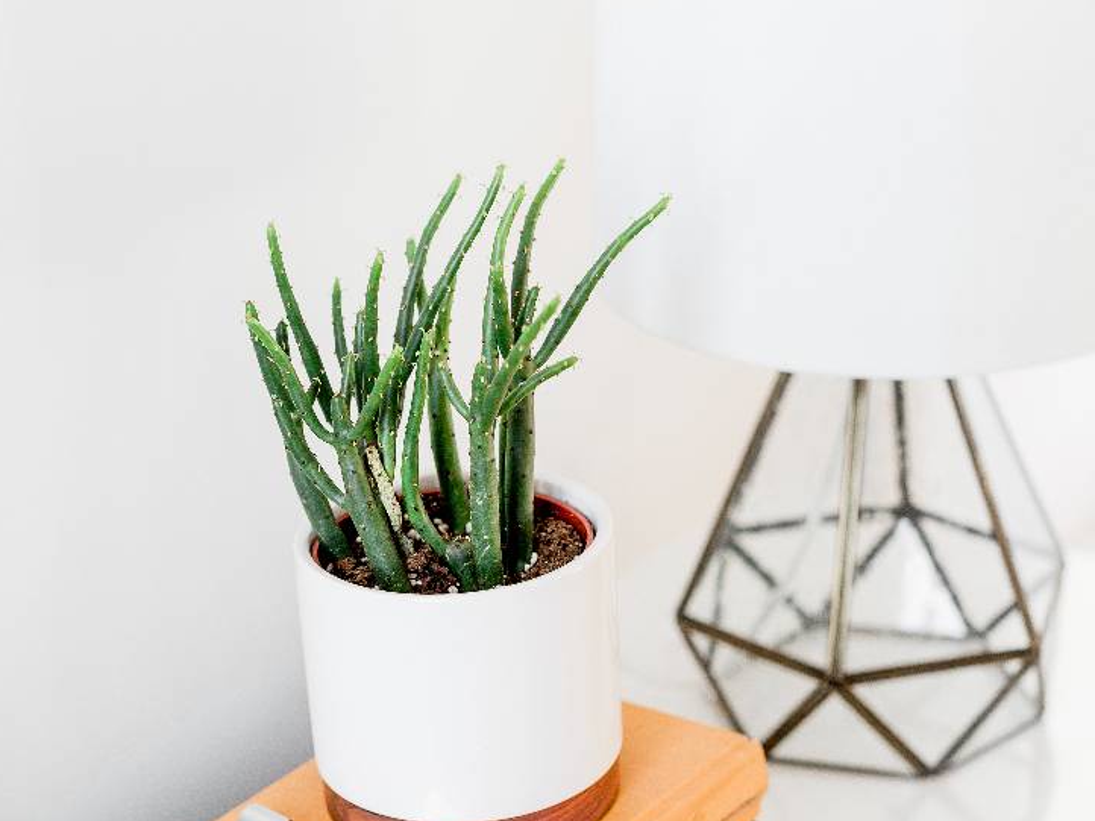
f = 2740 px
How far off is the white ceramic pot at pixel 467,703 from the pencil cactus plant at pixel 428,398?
5.5 inches
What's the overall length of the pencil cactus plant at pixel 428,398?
6.4 inches
